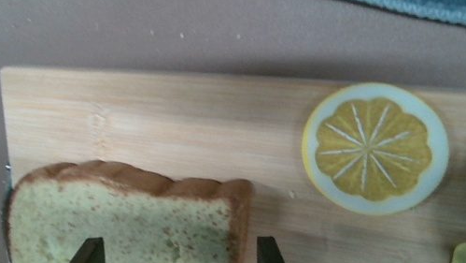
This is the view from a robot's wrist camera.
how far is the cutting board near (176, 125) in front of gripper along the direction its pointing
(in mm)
Close to 31 mm.

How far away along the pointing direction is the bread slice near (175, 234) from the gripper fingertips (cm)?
Roughly 1.4 cm ahead of the tips.

